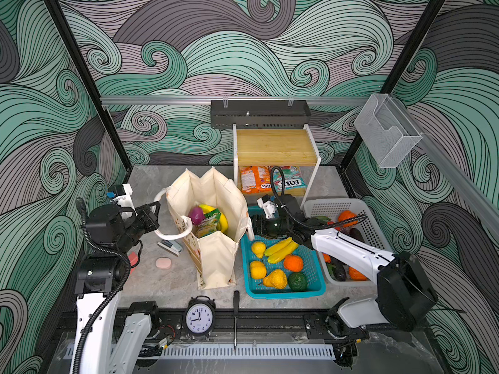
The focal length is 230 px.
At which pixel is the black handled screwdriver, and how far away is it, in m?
(236, 295), 0.809 m
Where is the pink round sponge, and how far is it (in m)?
(162, 263), 0.878 m
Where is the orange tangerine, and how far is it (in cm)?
(293, 263), 83.3 cm
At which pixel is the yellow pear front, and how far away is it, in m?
(277, 278), 0.793 m
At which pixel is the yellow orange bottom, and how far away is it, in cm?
(258, 270), 82.0 cm
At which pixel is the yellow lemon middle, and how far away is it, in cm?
(259, 248), 88.4 cm
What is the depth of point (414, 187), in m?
0.824
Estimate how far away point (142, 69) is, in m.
0.871
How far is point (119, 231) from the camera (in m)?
0.485
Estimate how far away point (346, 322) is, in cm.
62.4
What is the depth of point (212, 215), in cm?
92.2
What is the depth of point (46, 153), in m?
0.713
